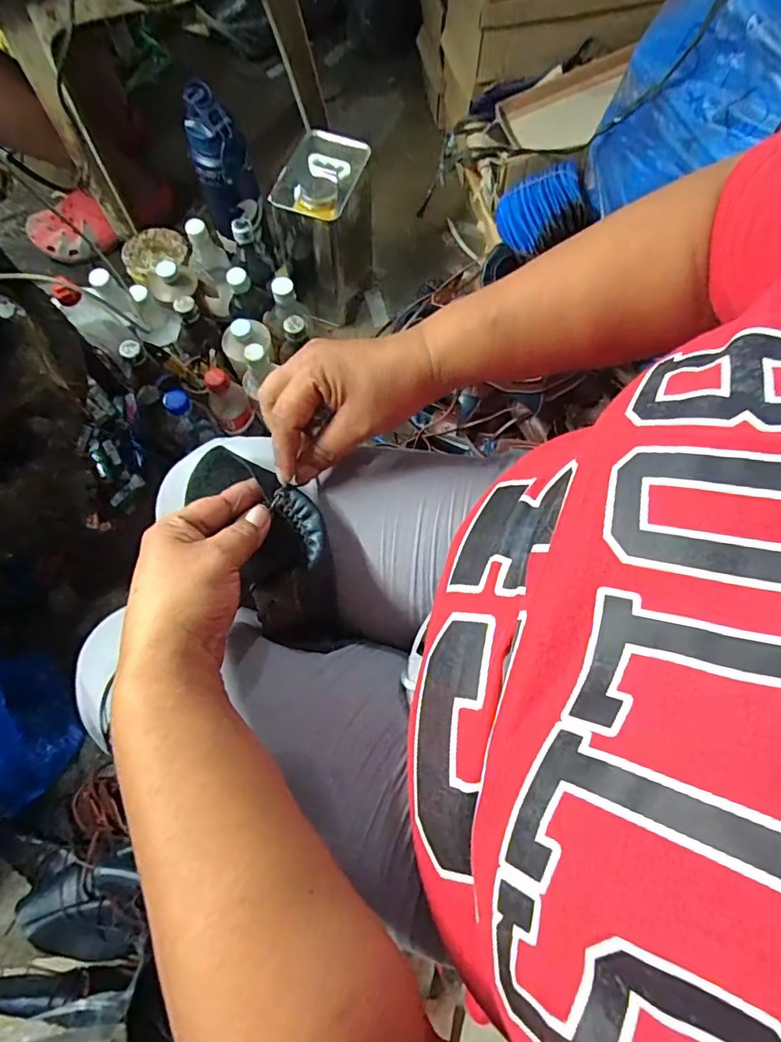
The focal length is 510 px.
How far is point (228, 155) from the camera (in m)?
0.734
